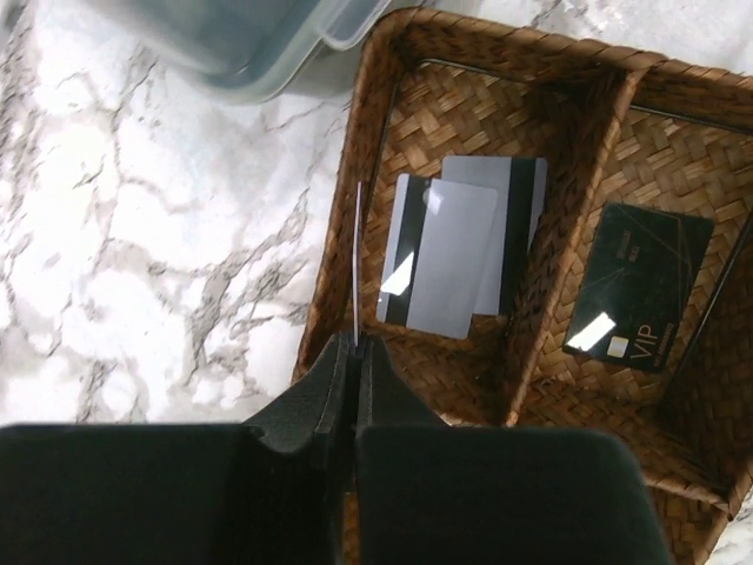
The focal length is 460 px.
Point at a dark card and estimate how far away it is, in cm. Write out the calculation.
Position in the image: (647, 252)
Edges: (615, 363), (660, 211)
Span in pixels = sqrt((660 - 615)**2 + (363 - 211)**2) = 159 px
True span ~ 8.4 cm
Depth = focal length * true span / span in pixels = 460 * 8.4 / 159 = 24.3 cm
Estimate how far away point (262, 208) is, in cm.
27.4
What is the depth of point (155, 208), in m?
0.29
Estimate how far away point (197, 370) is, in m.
0.31
